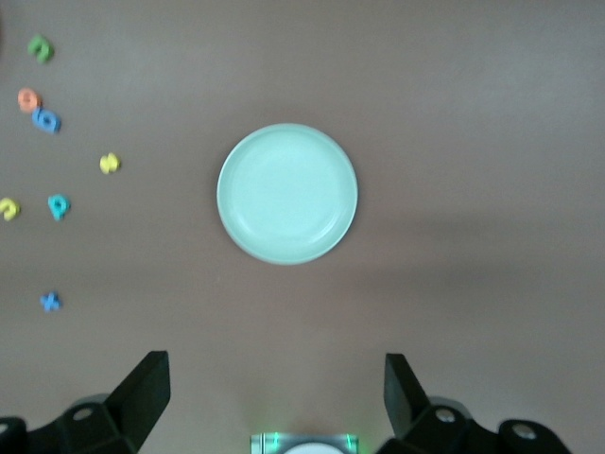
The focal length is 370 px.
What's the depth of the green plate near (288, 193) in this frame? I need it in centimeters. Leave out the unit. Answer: 53.9
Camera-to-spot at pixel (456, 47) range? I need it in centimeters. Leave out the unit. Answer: 49.4
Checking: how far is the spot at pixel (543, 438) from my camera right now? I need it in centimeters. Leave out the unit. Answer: 9.3
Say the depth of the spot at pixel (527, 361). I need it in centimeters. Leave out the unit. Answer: 62.6
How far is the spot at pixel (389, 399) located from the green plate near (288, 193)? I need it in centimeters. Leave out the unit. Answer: 42.2
